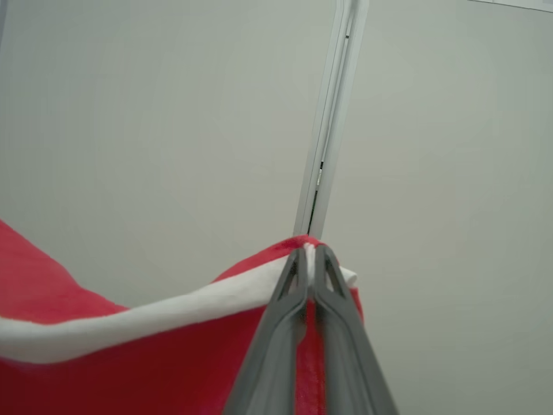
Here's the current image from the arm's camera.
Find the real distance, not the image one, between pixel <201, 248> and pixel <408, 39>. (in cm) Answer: I get 73.2 cm.
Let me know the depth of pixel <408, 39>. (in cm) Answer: It's 67.5 cm away.
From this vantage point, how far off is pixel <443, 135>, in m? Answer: Looks like 0.644 m.
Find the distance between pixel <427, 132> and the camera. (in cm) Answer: Depth: 65.3 cm.
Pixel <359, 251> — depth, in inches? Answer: 26.8 in or so.
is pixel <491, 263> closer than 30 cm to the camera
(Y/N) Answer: N
